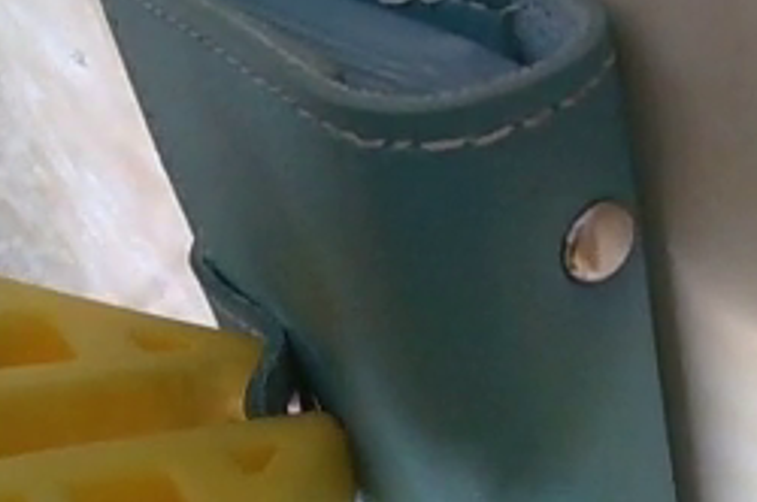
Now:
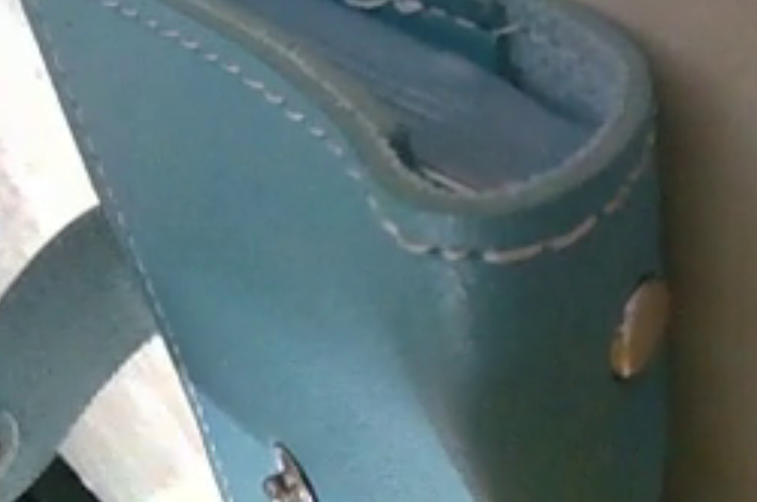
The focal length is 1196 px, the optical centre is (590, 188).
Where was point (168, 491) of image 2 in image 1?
hidden
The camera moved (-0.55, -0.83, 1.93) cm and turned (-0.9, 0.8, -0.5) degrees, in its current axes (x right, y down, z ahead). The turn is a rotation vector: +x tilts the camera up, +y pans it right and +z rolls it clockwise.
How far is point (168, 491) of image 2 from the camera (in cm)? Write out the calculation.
Same point in image 1: hidden, so can't triangulate
Depth: about 26.6 cm
